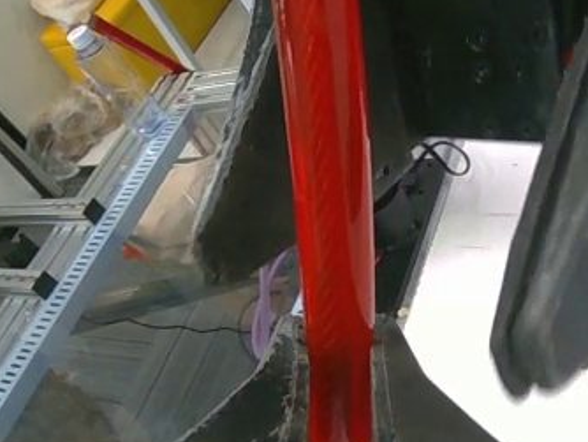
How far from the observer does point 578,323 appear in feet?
0.28

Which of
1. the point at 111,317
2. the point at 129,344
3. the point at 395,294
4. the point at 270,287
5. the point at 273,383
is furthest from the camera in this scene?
the point at 129,344

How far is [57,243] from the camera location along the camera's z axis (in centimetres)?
96.6

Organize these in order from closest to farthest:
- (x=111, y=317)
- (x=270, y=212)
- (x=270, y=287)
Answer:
(x=270, y=212) → (x=270, y=287) → (x=111, y=317)

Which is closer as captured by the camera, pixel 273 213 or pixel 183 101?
pixel 273 213

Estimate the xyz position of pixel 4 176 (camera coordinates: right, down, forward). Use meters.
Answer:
(-1.070, -0.161, 2.638)

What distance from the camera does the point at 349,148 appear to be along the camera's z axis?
103 mm

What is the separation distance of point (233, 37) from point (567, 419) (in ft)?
8.77

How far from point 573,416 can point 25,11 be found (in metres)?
2.66

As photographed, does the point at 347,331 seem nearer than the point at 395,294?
Yes

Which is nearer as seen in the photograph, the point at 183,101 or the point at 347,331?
the point at 347,331

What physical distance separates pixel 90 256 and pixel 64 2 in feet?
6.54

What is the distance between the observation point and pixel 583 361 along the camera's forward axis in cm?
8.7

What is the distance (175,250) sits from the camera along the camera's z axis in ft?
3.64

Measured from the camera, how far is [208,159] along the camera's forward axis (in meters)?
1.24

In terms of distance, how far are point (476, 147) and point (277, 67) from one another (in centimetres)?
61.6

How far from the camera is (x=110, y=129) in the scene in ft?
8.74

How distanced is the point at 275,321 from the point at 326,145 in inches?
23.58

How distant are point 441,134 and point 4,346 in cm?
80.9

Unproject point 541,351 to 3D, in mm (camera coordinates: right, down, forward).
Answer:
(30, 16, 81)

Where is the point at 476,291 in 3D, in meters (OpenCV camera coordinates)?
(0.163, 0.063, 0.600)

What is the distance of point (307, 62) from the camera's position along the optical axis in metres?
0.10

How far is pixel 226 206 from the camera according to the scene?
136 millimetres
